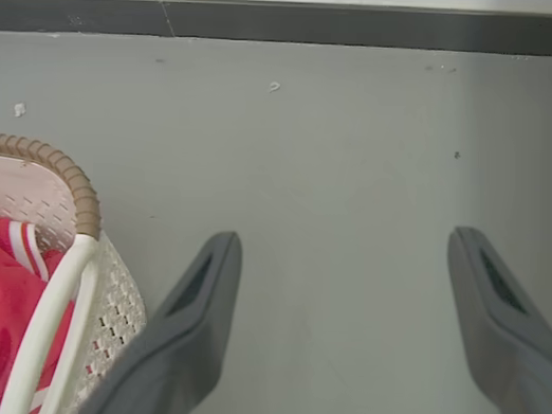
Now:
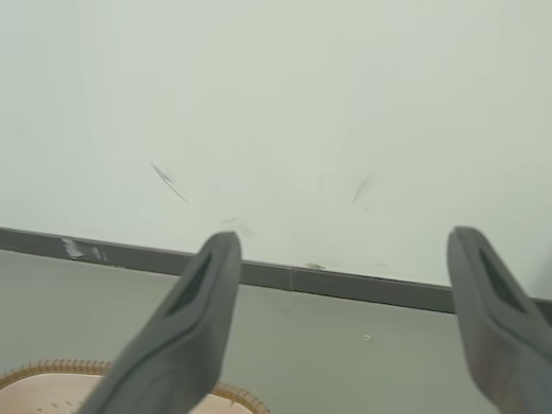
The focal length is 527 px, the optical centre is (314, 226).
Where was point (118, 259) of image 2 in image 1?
out of view
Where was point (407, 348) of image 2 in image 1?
[327, 97]
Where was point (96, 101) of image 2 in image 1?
out of view
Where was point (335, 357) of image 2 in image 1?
[232, 115]
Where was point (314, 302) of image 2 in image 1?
[204, 49]
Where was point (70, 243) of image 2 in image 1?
out of view
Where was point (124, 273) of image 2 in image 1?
out of view
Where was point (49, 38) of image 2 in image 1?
out of view
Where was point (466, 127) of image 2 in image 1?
out of view
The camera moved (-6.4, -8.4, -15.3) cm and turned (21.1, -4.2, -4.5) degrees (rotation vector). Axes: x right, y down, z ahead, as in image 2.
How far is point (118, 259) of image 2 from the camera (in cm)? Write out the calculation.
In image 1: out of view, so can't triangulate
Depth by eye ≈ 77.9 cm
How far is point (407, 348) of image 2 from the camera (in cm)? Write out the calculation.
In image 1: (327, 97)
Lens distortion: small
Without the rotation = (327, 97) rotated by (-21.1, 4.2, 4.5) degrees = (368, 297)
Shift in y = 297 - 348 = -51 px
Pixels from centre = 297 - 226 = 71 px
Depth = (focal length · move down - pixels from centre · move ahead) / shift = (527 · (-8.4) - 71 · (-15.3)) / (-51) = (-4426.8 - (-1086.3)) / (-51) = -3340.5 / (-51) = 65.5 cm
